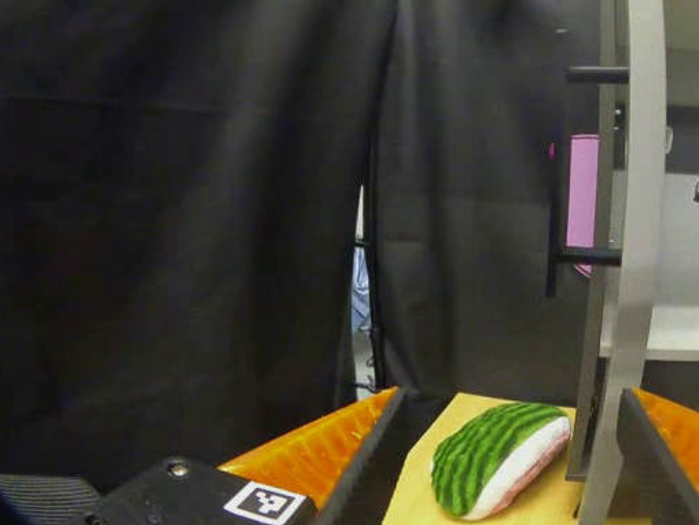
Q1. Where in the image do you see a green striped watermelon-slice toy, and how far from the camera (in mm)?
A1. (495, 456), 500 mm

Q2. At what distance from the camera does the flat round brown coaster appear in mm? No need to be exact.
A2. no flat round brown coaster in view

